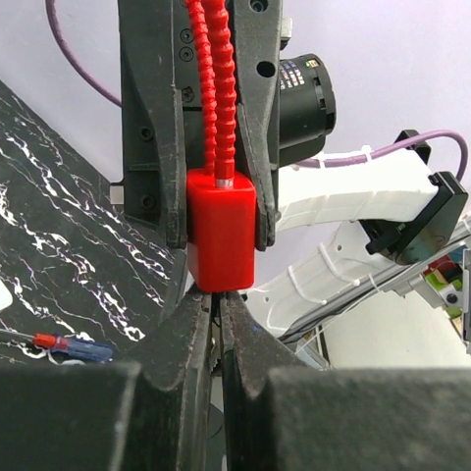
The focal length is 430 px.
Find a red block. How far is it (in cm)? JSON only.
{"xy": [221, 240], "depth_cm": 11.8}
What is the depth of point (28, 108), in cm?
70.4
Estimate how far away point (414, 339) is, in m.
2.850
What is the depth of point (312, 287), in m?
0.532
